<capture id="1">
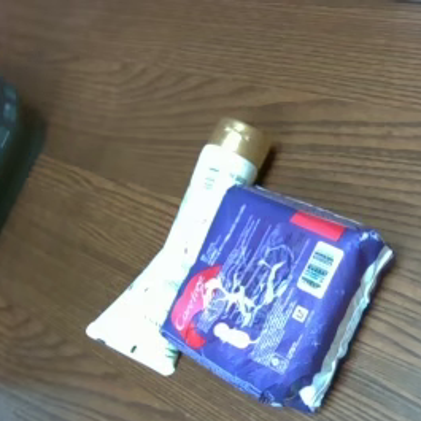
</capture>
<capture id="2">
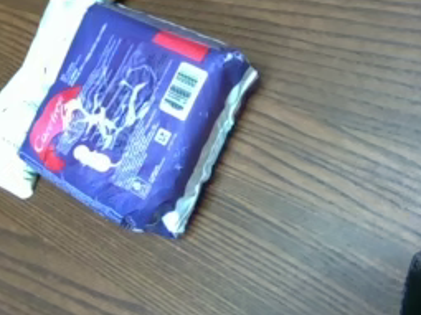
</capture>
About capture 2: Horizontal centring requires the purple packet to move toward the right.
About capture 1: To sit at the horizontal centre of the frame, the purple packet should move left.
